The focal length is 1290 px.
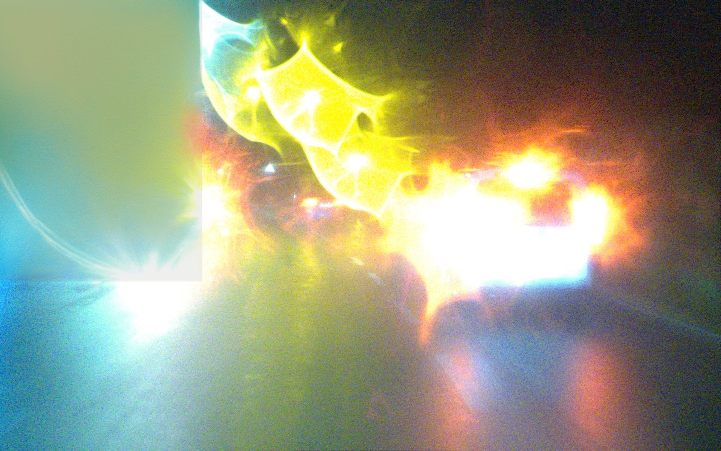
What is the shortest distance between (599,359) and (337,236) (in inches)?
1408

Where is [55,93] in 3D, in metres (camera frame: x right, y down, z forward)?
(-5.15, -2.15, 21.87)

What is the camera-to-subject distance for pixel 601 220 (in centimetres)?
1446

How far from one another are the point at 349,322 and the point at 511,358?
198 cm

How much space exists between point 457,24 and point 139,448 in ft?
183

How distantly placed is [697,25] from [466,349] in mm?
19585

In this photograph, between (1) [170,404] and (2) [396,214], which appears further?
(2) [396,214]

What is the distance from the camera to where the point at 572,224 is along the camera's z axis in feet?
47.6

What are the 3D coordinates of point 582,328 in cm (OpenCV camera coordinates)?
(252, 120, 1446)

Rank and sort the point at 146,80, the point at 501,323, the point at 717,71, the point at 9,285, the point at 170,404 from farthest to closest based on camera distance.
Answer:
1. the point at 146,80
2. the point at 717,71
3. the point at 9,285
4. the point at 501,323
5. the point at 170,404

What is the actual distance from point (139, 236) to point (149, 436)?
153 feet

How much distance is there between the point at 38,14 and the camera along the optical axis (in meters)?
21.6

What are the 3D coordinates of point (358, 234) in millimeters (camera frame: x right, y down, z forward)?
(18, 525, 49761)

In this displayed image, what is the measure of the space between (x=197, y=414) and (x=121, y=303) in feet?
151

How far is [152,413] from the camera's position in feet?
29.4

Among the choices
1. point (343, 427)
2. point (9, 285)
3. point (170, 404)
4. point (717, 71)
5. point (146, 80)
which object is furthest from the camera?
point (146, 80)

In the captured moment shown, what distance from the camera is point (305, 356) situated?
1192 centimetres

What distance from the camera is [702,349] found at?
45.7ft

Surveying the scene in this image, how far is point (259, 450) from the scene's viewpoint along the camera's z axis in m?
7.55

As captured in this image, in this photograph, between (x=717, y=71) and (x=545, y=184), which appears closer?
(x=545, y=184)

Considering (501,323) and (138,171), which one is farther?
(138,171)

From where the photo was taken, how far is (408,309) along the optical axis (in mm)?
17537

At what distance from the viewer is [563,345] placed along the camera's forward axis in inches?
566
